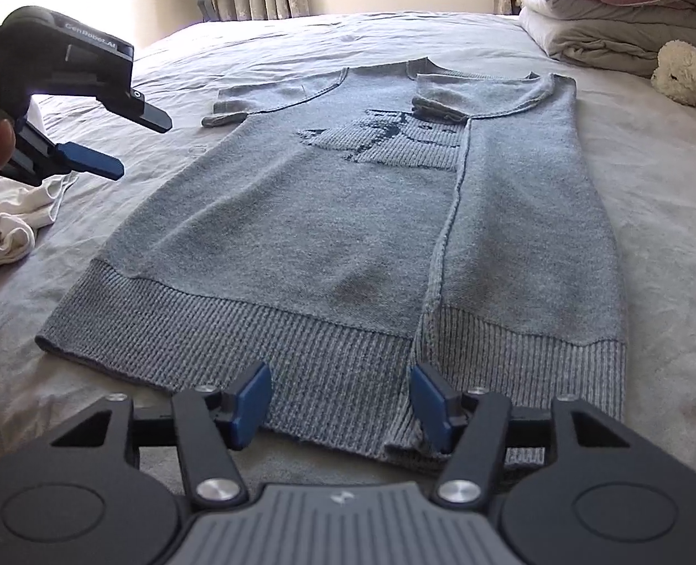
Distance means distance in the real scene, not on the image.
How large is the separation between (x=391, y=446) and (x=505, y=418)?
72 millimetres

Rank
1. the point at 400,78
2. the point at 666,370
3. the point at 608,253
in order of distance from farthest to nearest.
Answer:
the point at 400,78, the point at 608,253, the point at 666,370

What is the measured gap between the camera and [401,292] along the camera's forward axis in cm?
20.5

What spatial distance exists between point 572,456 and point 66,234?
1.211 feet

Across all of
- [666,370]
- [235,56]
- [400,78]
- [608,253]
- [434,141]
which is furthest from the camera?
[235,56]

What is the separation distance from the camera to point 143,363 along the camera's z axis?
7.02 inches

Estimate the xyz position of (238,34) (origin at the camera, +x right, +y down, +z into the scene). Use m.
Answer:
(-0.380, -0.868, 1.216)

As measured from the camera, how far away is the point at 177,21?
7.142ft

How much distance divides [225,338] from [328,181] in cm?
15.4

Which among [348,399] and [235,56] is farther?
[235,56]

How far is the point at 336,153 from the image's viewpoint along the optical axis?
13.09 inches

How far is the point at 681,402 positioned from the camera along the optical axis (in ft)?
0.44

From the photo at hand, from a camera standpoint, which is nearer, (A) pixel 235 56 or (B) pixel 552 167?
(B) pixel 552 167

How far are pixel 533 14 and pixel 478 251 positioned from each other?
97.3 centimetres

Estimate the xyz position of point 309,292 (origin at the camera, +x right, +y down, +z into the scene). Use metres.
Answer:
(-0.020, 0.005, 0.211)

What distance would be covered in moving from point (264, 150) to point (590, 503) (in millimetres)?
366

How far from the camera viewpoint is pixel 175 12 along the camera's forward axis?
2.13 metres

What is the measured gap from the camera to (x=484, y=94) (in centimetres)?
43.5

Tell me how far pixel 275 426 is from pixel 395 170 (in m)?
0.21

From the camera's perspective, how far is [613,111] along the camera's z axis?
413mm

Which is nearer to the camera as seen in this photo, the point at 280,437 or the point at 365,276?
the point at 280,437

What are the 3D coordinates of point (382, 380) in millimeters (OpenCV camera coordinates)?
(14, 41, 167)

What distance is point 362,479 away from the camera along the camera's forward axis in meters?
0.14
